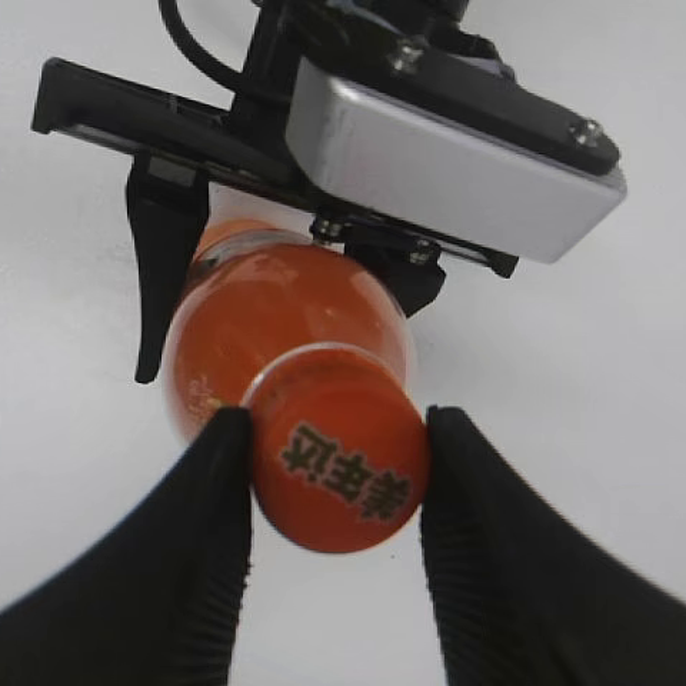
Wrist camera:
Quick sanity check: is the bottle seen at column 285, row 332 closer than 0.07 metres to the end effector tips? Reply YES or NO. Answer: YES.
